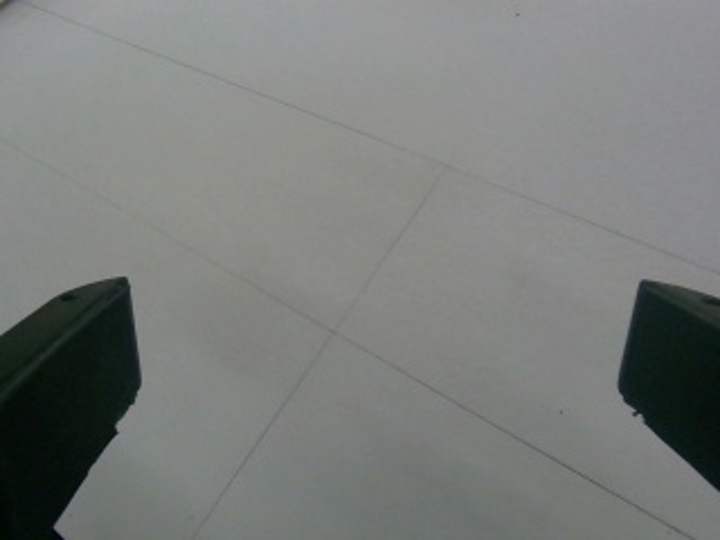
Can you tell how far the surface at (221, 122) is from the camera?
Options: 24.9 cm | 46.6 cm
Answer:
24.9 cm
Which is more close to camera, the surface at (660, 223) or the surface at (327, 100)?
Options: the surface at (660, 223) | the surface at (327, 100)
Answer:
the surface at (660, 223)
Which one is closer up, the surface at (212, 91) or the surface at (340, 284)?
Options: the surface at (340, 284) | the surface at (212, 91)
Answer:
the surface at (340, 284)
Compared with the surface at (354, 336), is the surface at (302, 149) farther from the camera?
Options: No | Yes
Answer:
Yes
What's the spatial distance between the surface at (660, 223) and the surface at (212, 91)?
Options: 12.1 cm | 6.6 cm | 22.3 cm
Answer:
22.3 cm
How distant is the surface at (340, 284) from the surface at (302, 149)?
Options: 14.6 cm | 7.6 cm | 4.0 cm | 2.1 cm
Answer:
7.6 cm
